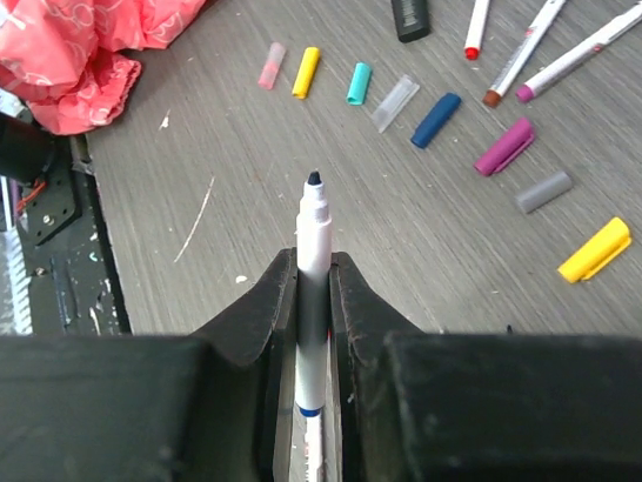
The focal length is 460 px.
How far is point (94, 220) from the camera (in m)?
0.455
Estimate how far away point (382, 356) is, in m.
0.042
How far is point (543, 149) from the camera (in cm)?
28.2
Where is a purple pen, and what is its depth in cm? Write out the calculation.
Location: (521, 134)
Endpoints: (482, 174), (531, 125)
Size in pixels = √((531 − 482)² + (174 − 125)²) = 69 px
Physical size ≈ 4.1 cm
Distance from the camera = focal length × physical size ÷ size in pixels = 460 × 4.1 ÷ 69 = 27.3 cm
